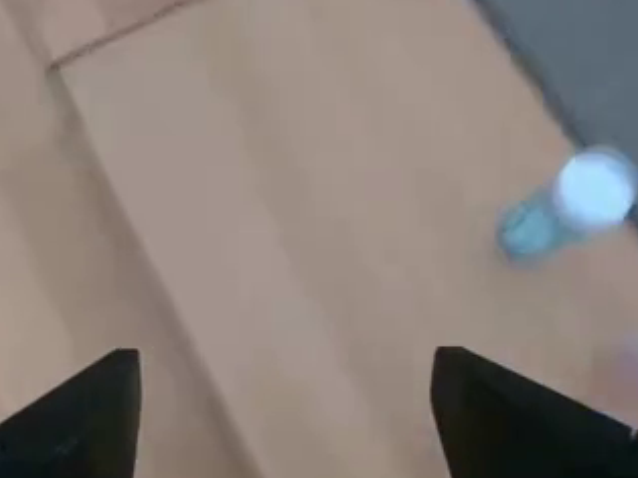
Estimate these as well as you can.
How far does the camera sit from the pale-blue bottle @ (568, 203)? 0.239 m
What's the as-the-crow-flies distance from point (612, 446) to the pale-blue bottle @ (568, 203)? 0.176 m
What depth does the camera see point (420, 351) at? 0.283 m
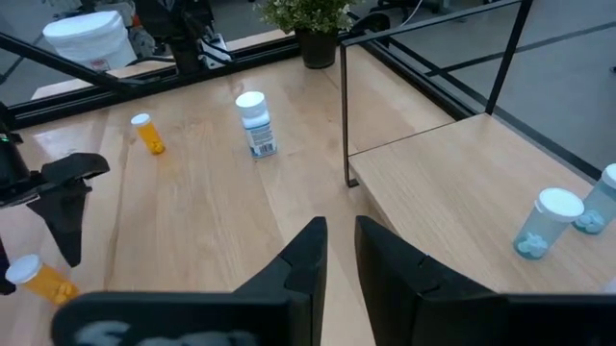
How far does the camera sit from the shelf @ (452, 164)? 0.338 m
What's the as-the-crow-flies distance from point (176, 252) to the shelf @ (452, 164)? 0.321 m
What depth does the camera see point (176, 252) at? 0.351 m
